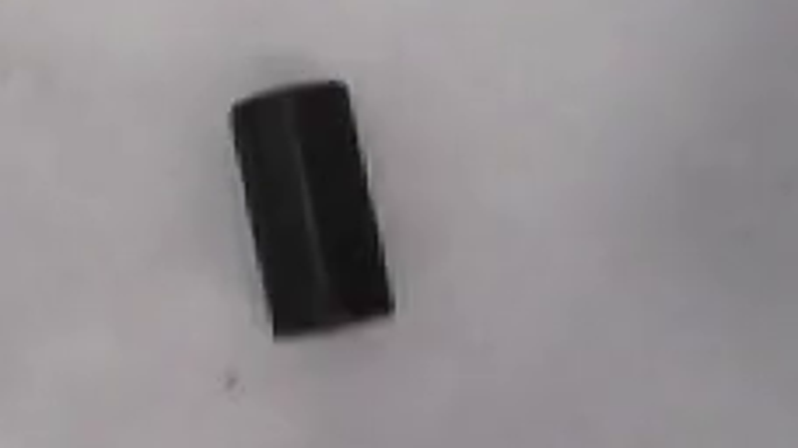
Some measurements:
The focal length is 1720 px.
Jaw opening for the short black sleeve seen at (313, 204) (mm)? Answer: 17 millimetres
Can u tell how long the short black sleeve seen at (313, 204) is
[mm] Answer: 33 millimetres
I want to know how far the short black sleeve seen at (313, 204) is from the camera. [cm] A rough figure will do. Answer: 24 centimetres
